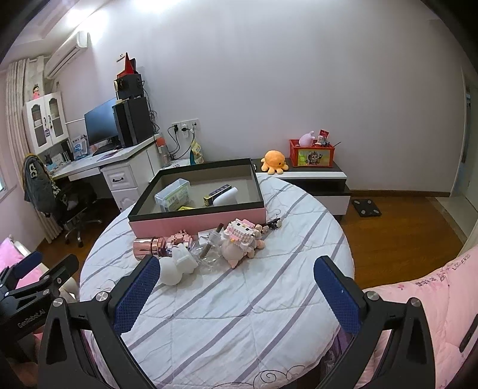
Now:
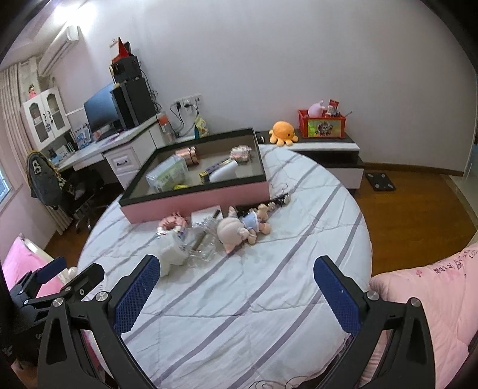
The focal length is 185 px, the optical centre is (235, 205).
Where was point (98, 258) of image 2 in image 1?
[103, 267]
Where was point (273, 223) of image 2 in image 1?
[268, 243]
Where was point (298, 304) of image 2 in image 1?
[291, 306]
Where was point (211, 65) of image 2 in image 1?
[210, 91]
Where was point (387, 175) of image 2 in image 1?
[373, 201]
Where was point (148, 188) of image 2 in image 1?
[153, 207]
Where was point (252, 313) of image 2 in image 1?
[255, 314]
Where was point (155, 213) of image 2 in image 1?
[162, 230]
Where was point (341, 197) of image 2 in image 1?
[327, 221]
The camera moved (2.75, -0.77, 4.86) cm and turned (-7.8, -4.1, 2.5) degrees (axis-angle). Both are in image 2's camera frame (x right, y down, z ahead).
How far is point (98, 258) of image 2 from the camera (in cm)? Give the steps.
Same point in image 1: (103, 267)
Lens distortion: too large to triangulate
Depth by eye ≈ 27.6 cm
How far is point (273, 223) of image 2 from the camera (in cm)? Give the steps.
Same point in image 1: (268, 243)
Lens distortion: small
Without the rotation = (268, 243) rotated by (7.8, 4.1, -2.5) degrees = (282, 216)
Shift in x = 282 - 273 = 9 px, too small to triangulate
Depth by eye ≈ 27.2 cm
